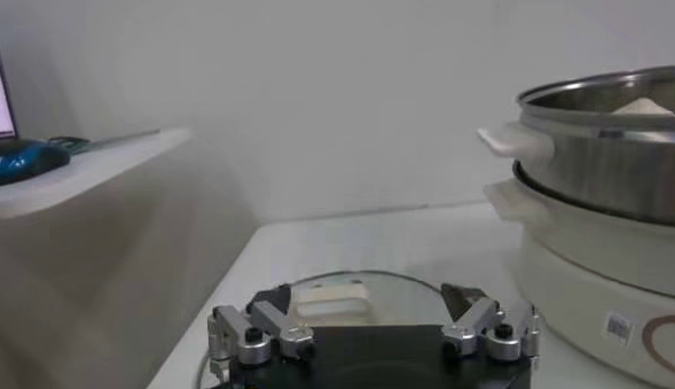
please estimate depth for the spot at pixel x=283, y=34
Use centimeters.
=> ~62.3 cm
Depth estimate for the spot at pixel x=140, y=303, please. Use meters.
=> ~0.839 m
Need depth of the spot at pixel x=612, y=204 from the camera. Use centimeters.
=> ~25.9 cm
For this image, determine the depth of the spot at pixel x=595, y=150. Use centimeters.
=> ~25.9 cm
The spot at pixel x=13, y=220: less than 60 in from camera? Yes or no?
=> Yes
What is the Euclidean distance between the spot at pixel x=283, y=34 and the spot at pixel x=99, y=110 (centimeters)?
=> ~37.1 cm
